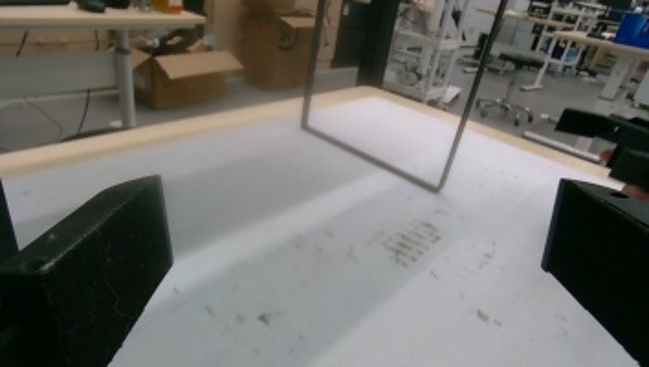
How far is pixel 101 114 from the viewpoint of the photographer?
2033 millimetres

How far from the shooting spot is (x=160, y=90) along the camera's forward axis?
7.130ft

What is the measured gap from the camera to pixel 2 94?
1.383 metres

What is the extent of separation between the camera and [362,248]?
1.029 ft

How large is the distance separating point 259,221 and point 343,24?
3.199 meters

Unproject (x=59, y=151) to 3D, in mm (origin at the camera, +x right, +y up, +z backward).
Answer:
(-258, 31, -379)

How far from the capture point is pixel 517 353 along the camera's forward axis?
0.246 m

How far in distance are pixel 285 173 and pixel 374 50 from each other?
1.222 meters

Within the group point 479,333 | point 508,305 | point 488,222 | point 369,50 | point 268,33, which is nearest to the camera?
point 479,333

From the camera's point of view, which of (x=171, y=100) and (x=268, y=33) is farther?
(x=268, y=33)

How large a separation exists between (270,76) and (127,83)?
4.232 feet

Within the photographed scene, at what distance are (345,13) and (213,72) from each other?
56.49 inches

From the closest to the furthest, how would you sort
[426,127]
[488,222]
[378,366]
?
[378,366] < [488,222] < [426,127]

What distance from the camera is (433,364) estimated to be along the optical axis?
229 mm

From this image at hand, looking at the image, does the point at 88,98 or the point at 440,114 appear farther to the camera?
the point at 88,98

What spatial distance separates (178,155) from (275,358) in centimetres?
25.2

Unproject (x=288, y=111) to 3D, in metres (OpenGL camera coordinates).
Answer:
(-0.051, 0.103, -0.567)

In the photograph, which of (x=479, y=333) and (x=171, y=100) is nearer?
(x=479, y=333)

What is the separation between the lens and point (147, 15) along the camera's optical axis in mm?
1269

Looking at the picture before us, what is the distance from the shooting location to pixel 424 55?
288.0 centimetres

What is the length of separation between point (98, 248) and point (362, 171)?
0.378 m

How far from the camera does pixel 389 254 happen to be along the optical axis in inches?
12.33

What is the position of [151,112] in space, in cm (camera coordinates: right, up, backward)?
(-96.7, 39.4, -219.0)
